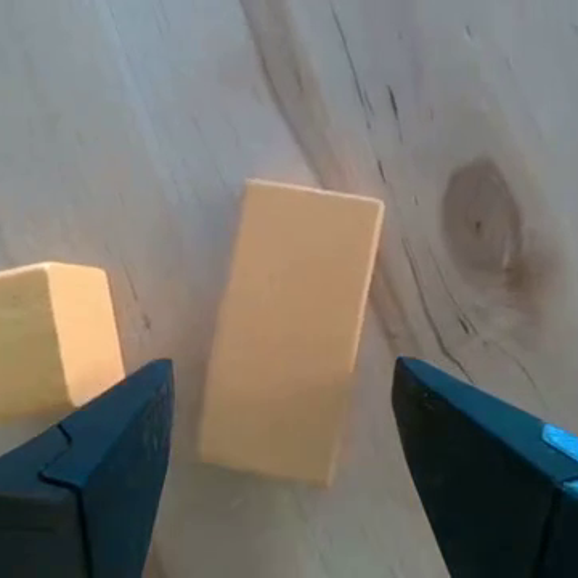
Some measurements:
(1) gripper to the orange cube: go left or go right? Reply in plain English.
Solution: Hmm, left.
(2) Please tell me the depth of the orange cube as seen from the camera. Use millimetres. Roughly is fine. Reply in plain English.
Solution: The orange cube sits about 102 millimeters away.
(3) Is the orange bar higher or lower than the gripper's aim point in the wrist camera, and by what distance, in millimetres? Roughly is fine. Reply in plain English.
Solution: Nudge it 15 millimeters up.
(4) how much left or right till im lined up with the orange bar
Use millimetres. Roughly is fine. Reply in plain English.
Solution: Something like 1 millimeter left.
